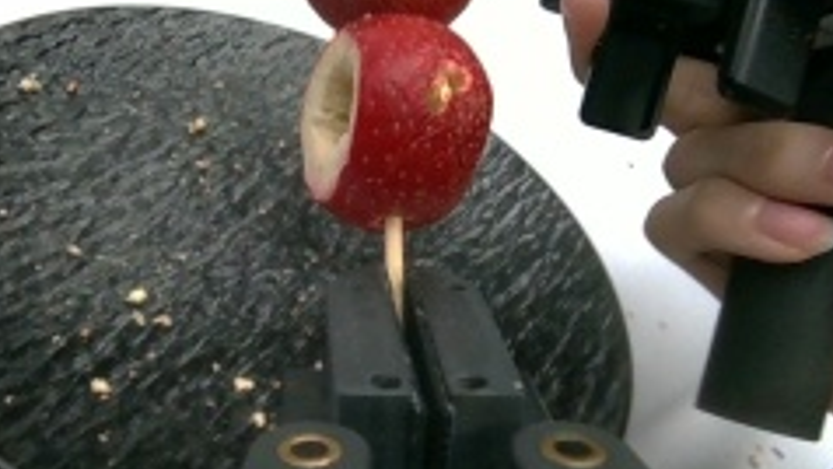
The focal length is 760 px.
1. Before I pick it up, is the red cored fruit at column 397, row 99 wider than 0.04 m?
No.
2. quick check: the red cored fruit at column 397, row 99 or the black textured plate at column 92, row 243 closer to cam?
The red cored fruit.
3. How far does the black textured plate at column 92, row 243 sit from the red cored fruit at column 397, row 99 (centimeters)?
12.4 cm.
